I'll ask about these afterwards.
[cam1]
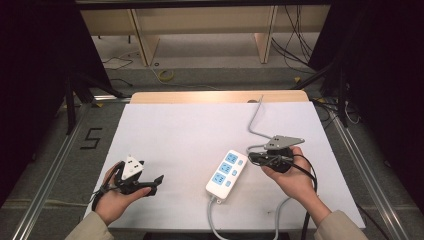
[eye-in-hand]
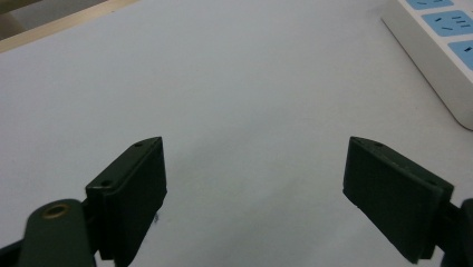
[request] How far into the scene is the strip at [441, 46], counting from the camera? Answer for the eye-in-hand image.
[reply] 18.9 cm
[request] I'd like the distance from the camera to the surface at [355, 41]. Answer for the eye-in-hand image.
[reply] 25.1 cm
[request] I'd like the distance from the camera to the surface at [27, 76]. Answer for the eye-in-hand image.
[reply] 27.0 cm
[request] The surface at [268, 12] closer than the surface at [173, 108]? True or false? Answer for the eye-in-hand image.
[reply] False
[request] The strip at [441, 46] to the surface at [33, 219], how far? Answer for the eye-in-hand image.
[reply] 26.5 cm
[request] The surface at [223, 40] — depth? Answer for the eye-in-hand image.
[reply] 27.5 cm
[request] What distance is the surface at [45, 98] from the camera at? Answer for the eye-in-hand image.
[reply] 24.5 cm
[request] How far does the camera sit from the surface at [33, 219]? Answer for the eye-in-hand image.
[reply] 6.0 cm
